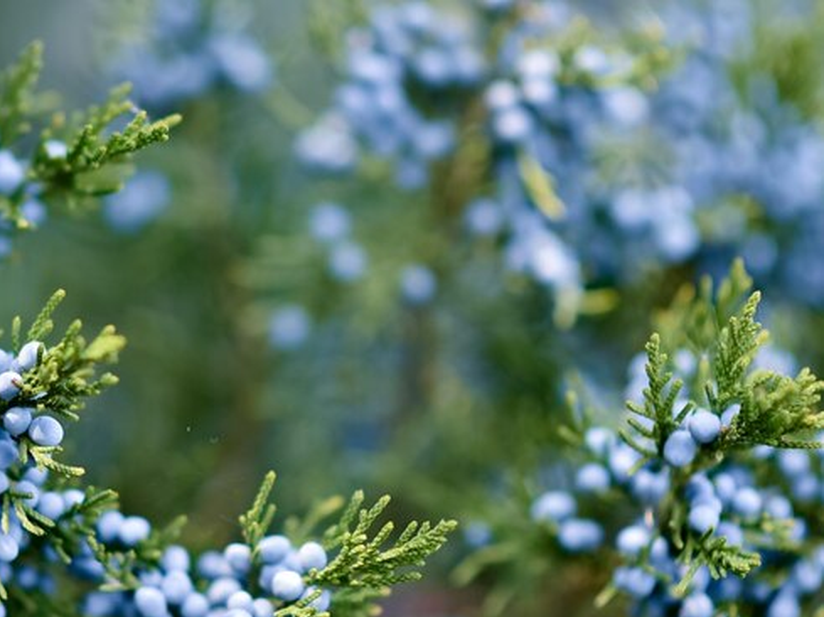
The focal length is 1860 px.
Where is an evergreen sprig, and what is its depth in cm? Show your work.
Pixel: (96, 147)
Opposite edges: (36, 179), (177, 115)
Apparent size = √((177 - 36)² + (179 - 115)²) = 155 px
Actual size ≈ 2.6 cm
Distance = focal length × actual size / apparent size = 1860 × 2.6 / 155 = 31.2 cm
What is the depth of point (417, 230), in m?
0.391
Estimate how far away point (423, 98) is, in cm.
37.8
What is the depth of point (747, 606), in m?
0.320
